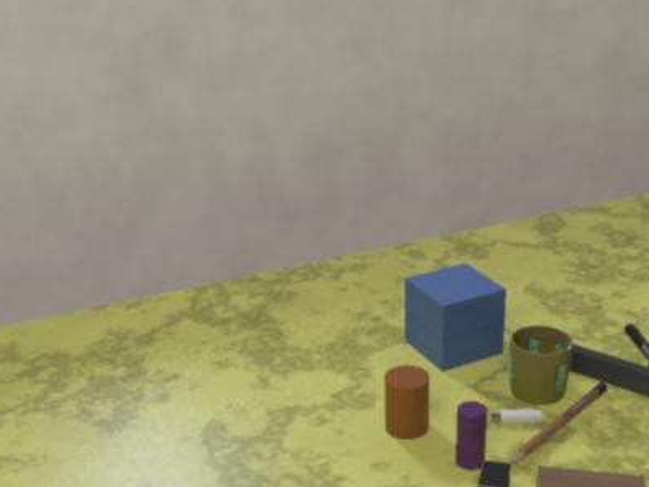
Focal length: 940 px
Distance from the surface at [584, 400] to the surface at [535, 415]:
42 mm
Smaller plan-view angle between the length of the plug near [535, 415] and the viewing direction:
86°
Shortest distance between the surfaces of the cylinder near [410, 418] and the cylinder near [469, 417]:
34 mm
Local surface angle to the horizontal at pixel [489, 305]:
90°
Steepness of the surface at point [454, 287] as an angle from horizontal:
0°
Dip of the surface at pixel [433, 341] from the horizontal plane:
90°
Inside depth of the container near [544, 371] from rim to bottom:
40 mm
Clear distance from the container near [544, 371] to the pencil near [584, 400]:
14 mm
